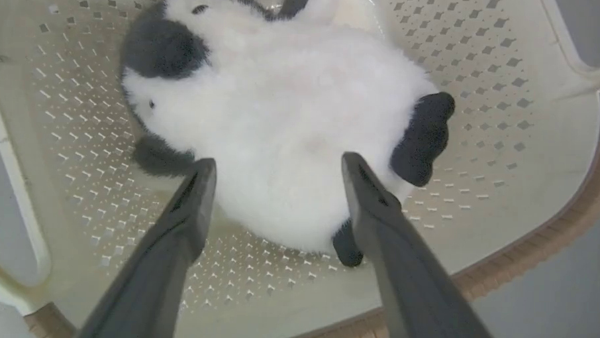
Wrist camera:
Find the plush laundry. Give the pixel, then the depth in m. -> (286, 128), 0.181 m
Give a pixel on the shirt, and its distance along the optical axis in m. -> I can't find the shirt in this picture.
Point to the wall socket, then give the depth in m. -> I don't see a wall socket.
